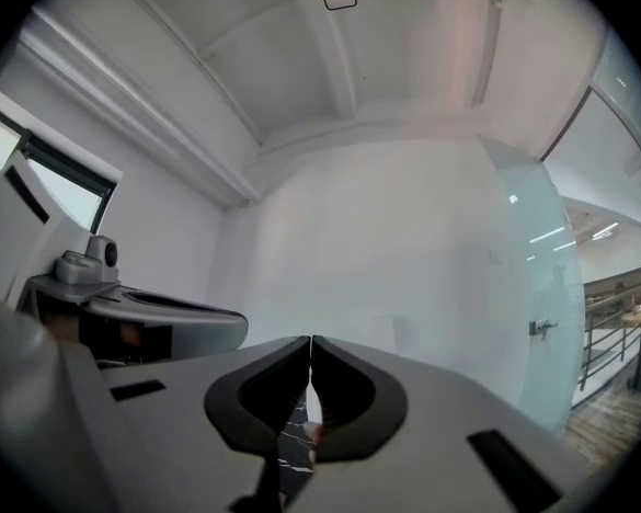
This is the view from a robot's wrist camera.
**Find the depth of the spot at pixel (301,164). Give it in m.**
1.49

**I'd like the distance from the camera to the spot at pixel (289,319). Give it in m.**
1.11

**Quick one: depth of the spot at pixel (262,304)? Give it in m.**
1.21

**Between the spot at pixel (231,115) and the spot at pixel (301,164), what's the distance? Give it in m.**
1.38

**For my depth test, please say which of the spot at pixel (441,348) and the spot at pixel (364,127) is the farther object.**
spot at pixel (364,127)

